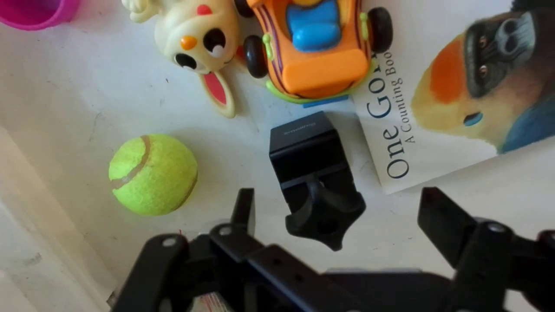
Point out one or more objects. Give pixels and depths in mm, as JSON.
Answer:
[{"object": "orange toy car", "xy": [327, 69], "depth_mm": 175}, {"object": "black clamp", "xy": [310, 143], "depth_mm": 198}, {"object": "bunny toy", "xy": [194, 39], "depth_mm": 192}, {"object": "tennis ball", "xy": [154, 173], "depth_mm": 214}, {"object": "book", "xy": [433, 143], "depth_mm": 255}]

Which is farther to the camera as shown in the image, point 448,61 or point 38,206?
point 38,206

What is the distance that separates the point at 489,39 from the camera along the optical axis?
0.753ft

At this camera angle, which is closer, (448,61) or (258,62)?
(258,62)

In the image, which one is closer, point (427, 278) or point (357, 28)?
point (427, 278)

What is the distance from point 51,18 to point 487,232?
0.26m

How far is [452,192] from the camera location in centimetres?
28.4

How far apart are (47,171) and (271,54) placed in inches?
8.66

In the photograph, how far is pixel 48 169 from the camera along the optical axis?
0.27 meters

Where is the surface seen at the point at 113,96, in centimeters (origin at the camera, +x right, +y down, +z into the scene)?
(-13.0, -4.9, 24.9)

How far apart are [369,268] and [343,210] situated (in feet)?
0.53

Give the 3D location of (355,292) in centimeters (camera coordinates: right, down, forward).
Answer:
(2.1, 3.7, 8.7)

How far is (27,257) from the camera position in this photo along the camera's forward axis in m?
0.22

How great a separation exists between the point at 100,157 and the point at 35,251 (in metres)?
0.08

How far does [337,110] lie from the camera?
256 mm

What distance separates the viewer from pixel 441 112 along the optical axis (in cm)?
24.7

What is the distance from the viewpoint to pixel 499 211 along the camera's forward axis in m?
0.29

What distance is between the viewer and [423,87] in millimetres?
240
